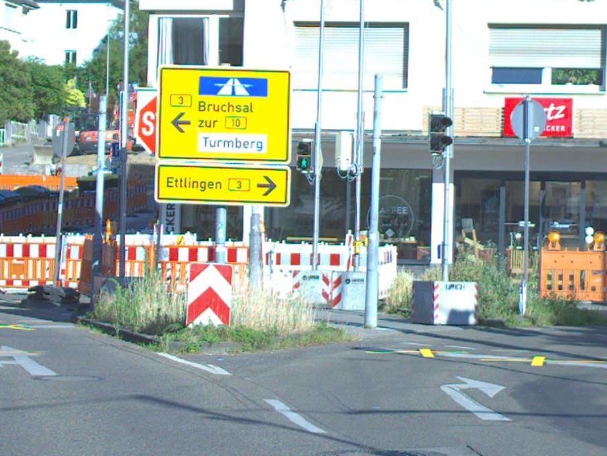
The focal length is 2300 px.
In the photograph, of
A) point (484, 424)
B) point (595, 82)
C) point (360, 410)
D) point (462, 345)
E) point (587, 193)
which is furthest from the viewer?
point (587, 193)

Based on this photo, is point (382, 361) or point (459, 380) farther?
point (382, 361)

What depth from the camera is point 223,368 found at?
2335 centimetres

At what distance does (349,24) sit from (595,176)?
20.5 feet

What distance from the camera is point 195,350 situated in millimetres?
26102

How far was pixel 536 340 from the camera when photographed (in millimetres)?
29771

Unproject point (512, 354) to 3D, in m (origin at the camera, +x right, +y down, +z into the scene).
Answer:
(2.42, 1.45, 26.54)

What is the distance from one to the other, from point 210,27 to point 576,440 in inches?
1503

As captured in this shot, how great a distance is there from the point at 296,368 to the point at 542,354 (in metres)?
4.08

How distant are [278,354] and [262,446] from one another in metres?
10.4

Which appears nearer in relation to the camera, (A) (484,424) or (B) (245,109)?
(A) (484,424)

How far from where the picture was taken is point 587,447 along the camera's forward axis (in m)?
15.8

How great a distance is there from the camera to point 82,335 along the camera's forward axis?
1156 inches

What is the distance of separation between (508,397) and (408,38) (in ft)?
96.6

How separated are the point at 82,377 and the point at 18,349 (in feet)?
13.1

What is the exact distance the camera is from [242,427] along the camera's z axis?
17200mm

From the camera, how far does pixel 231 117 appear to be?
95.6 feet

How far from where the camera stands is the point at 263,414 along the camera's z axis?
18.3 meters

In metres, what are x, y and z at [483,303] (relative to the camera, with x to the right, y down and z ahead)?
(2.58, 1.08, 32.81)

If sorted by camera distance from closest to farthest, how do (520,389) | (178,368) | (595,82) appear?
1. (520,389)
2. (178,368)
3. (595,82)

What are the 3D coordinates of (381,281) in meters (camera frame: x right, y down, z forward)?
(1.26, 0.86, 36.94)

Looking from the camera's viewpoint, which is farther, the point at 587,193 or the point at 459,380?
the point at 587,193

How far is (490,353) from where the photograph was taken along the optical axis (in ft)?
88.3
